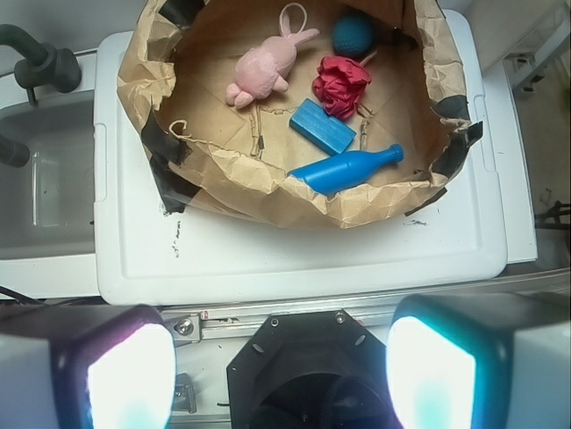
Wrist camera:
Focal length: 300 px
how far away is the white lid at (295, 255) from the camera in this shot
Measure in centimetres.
29.6 centimetres, roughly.
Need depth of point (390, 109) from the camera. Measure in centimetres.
The camera is 29.4 centimetres from point (390, 109).
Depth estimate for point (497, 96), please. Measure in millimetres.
It's about 307 millimetres away.
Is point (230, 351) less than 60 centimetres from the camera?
yes
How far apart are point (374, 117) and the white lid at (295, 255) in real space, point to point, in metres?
About 0.160 metres apart.
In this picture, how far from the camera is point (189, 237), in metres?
About 0.299 metres from the camera.
